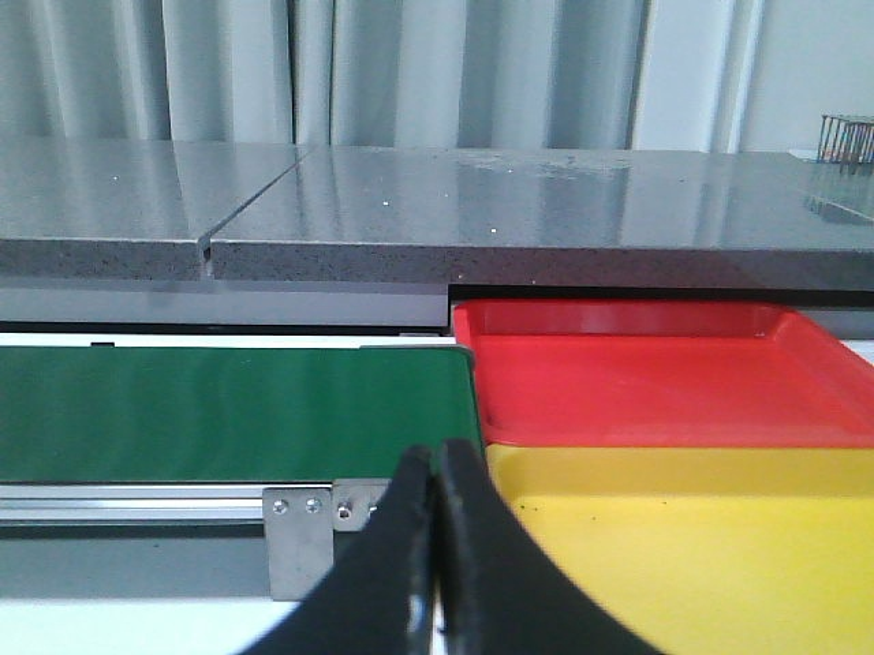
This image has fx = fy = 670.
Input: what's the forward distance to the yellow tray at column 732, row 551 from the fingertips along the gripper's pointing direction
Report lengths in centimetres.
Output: 21.0 centimetres
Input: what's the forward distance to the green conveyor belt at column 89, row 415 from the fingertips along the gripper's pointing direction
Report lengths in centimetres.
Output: 23.4 centimetres
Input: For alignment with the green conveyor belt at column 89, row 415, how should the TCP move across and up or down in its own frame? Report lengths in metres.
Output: Left 0.196 metres / down 0.116 metres
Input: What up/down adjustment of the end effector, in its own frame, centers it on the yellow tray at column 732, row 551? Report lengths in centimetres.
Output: Down 18.7 centimetres
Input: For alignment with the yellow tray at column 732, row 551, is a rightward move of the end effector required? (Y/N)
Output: Y
